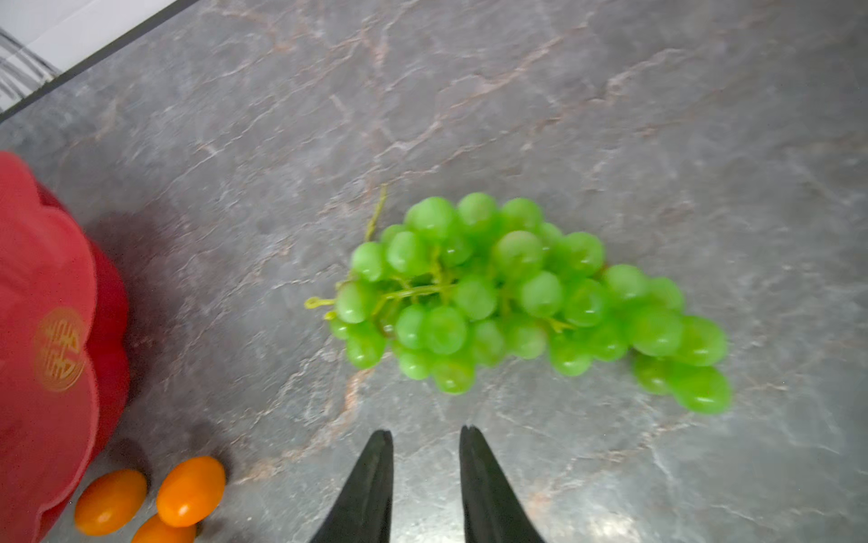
From the fingertips, the distance to the red scalloped fruit bowl at (64, 368) comes to 307 millimetres.
